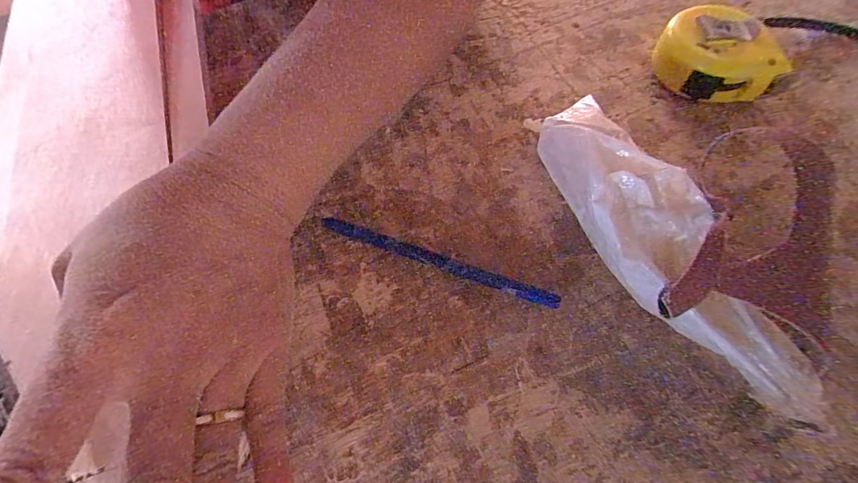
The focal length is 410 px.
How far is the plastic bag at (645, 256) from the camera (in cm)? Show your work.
Edge pixels: (586, 95), (794, 420)
Physical span ≈ 18.7 cm
Apparent span = sqrt((794 - 586)^2 + (420 - 95)^2) = 386 px
Depth = focal length * physical span / apparent span = 410 * 18.7 / 386 = 19.9 cm
